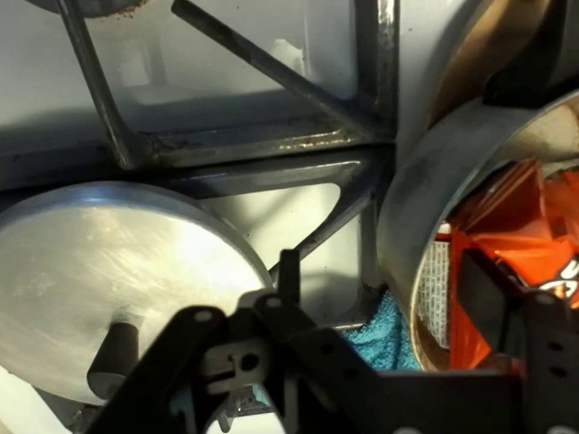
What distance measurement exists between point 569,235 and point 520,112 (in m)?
0.051

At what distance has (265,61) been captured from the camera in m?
0.183

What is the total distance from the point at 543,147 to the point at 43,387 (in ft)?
1.014

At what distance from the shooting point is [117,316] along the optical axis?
0.227m

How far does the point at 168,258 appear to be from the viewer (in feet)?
0.689

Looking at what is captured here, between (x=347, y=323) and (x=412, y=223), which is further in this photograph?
(x=347, y=323)

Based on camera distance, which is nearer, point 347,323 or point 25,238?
point 25,238

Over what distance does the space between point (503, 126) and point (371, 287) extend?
0.152 meters

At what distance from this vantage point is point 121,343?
218 mm

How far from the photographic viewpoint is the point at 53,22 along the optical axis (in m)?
0.212

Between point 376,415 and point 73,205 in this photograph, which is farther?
point 73,205

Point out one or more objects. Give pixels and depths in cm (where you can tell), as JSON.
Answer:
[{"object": "round metal lid", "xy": [88, 272], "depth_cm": 21.1}, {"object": "orange-red snack bag", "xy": [552, 210]}, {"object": "stove grate", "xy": [251, 144], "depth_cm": 22.5}, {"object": "black knob", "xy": [115, 358], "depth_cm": 20.9}, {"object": "turquoise cloth", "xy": [387, 340], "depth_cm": 27.9}]

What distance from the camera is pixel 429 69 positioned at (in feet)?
0.697

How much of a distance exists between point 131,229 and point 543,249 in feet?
0.561

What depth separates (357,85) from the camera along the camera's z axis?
219 mm

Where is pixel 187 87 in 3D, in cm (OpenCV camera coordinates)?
(-5.3, -6.8, 23.3)

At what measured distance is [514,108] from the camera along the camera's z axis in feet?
0.577

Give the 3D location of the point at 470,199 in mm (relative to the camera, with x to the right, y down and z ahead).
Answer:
(76, -7, 184)
